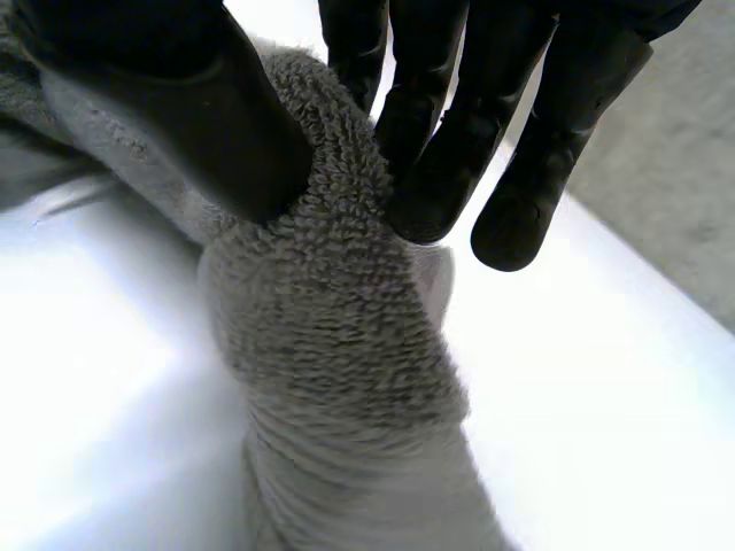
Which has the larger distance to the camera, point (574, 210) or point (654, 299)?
Point (574, 210)
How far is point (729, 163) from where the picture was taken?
54.7 cm
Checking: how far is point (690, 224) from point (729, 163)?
8.3 cm
